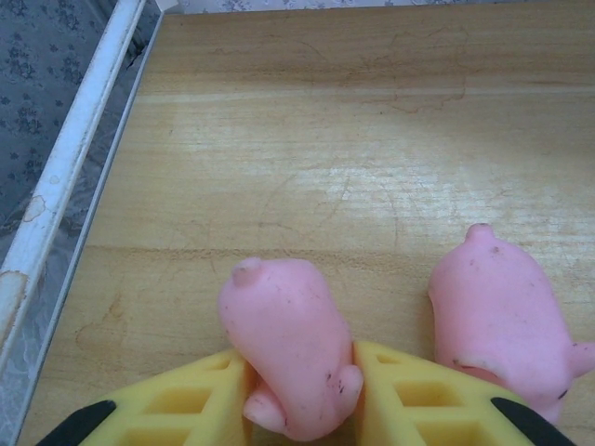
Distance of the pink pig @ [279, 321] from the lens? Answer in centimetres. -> In camera coordinates, the pink pig @ [279, 321] has a depth of 7.4 centimetres.
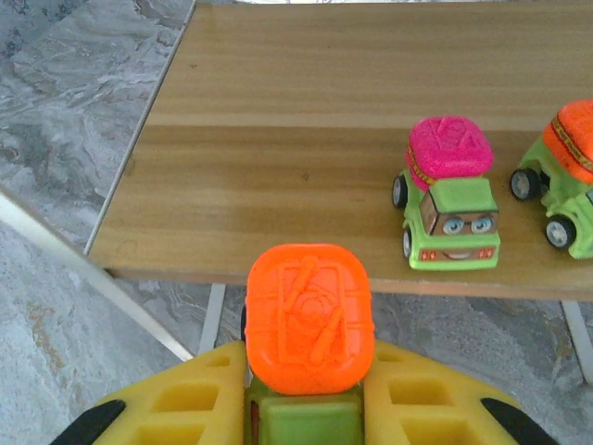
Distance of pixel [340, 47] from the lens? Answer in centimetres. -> In camera coordinates, pixel [340, 47] has a depth of 21.0 centimetres.
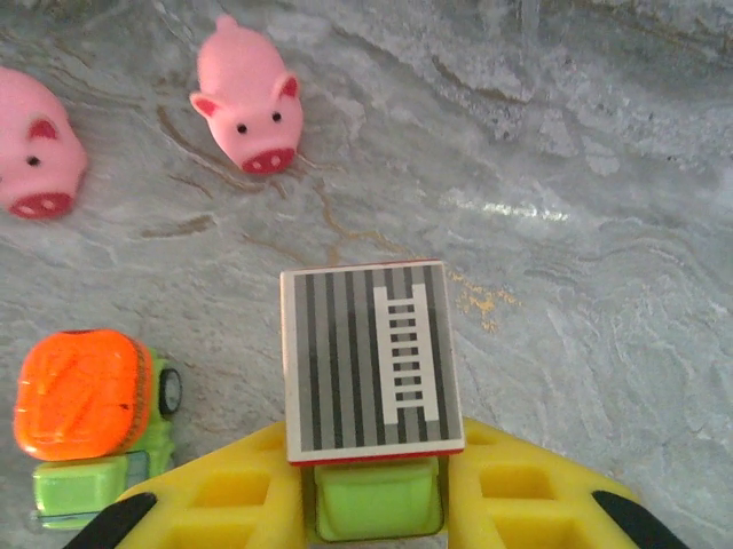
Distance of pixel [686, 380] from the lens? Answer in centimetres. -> In camera coordinates, pixel [686, 380] has a depth of 13.6 centimetres.
